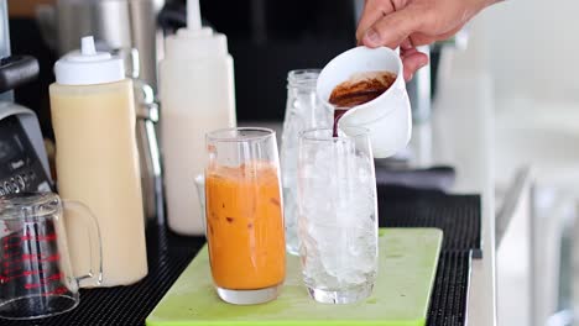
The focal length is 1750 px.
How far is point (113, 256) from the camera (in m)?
1.592
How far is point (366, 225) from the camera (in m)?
1.489
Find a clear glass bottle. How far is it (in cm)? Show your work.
Pixel: (292, 126)
Edge pixels: (287, 250), (307, 69)
Apparent size = √((307 - 287)² + (250 - 69)²) = 182 px
Actual size ≈ 17.3 cm
Depth = focal length · actual size / apparent size = 1750 · 17.3 / 182 = 166.3 cm
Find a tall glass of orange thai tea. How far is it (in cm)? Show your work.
Pixel: (245, 215)
Edge pixels: (240, 129), (250, 303)
Apparent size = √((250 - 240)² + (303 - 129)²) = 174 px
Actual size ≈ 14.8 cm
Depth = focal length · actual size / apparent size = 1750 · 14.8 / 174 = 148.9 cm
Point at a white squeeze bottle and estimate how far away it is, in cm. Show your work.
Pixel: (99, 161)
Edge pixels: (82, 40), (119, 284)
Apparent size = √((119 - 82)² + (284 - 40)²) = 247 px
Actual size ≈ 22.1 cm
Depth = focal length · actual size / apparent size = 1750 · 22.1 / 247 = 156.6 cm
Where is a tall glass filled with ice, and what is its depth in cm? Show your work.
Pixel: (337, 215)
Edge pixels: (329, 129), (340, 303)
Apparent size = √((340 - 329)² + (303 - 129)²) = 174 px
Actual size ≈ 14.7 cm
Depth = focal length · actual size / apparent size = 1750 · 14.7 / 174 = 147.8 cm
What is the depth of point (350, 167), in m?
1.466
